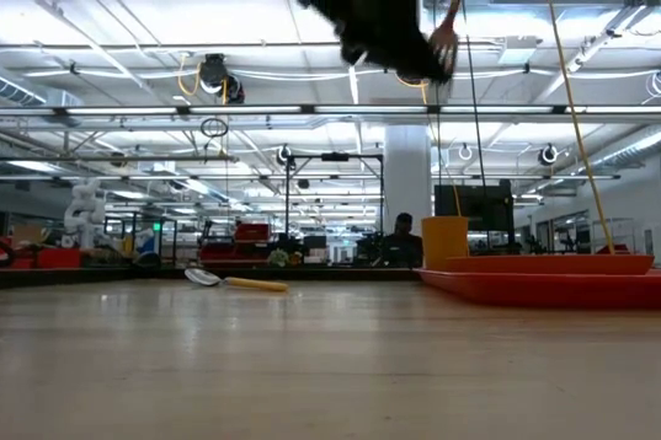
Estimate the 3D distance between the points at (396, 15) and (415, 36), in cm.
3.1
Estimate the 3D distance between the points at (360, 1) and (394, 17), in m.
0.06
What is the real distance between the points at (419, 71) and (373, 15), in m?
0.10
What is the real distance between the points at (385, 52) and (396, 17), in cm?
2.7
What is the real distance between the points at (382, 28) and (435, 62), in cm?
6.0
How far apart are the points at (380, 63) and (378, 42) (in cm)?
4.8
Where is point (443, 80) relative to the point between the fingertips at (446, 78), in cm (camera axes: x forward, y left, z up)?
-0.4, 0.3, -0.4
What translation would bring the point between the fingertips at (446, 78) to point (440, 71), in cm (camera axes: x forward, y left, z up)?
-0.8, 0.7, 0.2
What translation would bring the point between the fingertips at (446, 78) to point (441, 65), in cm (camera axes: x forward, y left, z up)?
-1.0, 0.6, 0.7
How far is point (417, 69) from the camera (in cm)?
34.7
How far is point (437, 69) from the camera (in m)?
0.35
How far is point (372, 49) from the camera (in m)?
0.33
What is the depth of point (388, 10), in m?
0.31
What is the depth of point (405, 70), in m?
0.36
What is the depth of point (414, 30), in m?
0.34
